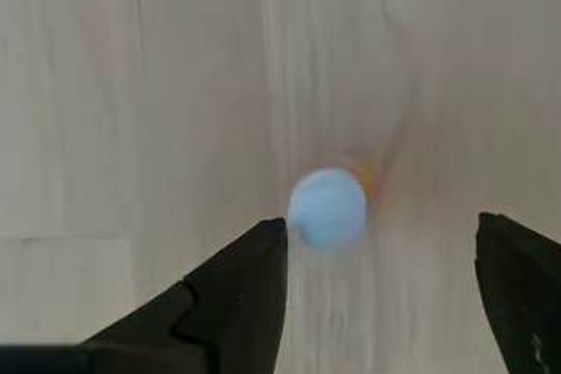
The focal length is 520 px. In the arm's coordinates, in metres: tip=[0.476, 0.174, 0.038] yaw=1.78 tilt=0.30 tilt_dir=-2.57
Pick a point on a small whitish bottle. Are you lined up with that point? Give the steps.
Small whitish bottle: at (328, 209)
Spot straight below the gripper: (380, 195)
Error right in the image ≈ -0.012 m
Error up in the image ≈ 0.003 m
Image right, in the arm's axes = (cos(yaw), sin(yaw)) = (cos(1.78), sin(1.78)) = (-0.208, 0.978)
Image up, in the arm's axes = (-sin(yaw), cos(yaw)) = (-0.978, -0.208)
Move = error right * image right + error up * image up = -0.012 * (-0.208, 0.978) + 0.003 * (-0.978, -0.208) = (0.000, -0.012) m
Goal = tip + move = (0.476, 0.174) + (0.000, -0.012) = (0.476, 0.162) m
Length of the move = sqrt(0.000^2 + (-0.012)^2) = 0.012 m
Lined up (within 0.02 m)? 0.012 < 0.02, so yes
